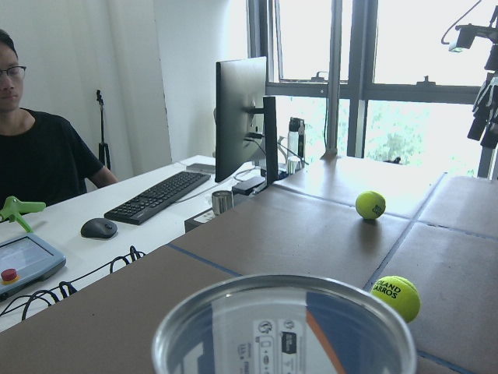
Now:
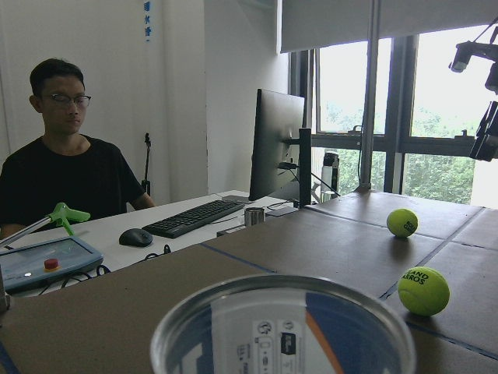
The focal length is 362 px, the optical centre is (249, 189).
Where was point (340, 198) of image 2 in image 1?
[307, 168]
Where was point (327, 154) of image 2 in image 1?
[292, 119]
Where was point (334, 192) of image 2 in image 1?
[301, 159]
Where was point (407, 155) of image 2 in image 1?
[370, 102]
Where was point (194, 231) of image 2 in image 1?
[160, 213]
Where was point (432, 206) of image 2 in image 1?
[396, 175]
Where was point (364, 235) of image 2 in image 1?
[333, 219]
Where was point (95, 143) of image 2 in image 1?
[40, 118]
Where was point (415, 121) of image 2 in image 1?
[378, 68]
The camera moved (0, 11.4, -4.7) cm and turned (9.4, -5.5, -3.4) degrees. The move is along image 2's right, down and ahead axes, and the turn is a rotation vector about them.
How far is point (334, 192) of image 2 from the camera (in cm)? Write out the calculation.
Same point in image 1: (301, 159)
Lens distortion: small
Corrected for the turn = (301, 159) rotated by (-9.4, 5.5, 3.4) degrees = (337, 223)
Shift in y = 223 - 192 = 31 px
Pixels from centre = 223 - 189 = 34 px
Depth = (focal length * move down - pixels from centre * move ahead) / shift = (362 * 11.4 - 34 * (-4.7)) / 31 = (4126.8 - (-159.8)) / 31 = 4286.6 / 31 = 138.3 cm
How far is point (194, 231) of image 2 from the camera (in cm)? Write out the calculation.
Same point in image 1: (160, 213)
Lens distortion: small
Corrected for the turn = (160, 213) rotated by (-9.4, 5.5, 3.4) degrees = (191, 268)
Shift in y = 268 - 231 = 37 px
Pixels from centre = 268 - 189 = 79 px
Depth = (focal length * move down - pixels from centre * move ahead) / shift = (362 * 11.4 - 79 * (-4.7)) / 37 = (4126.8 - (-371.3)) / 37 = 4498.1 / 37 = 121.6 cm
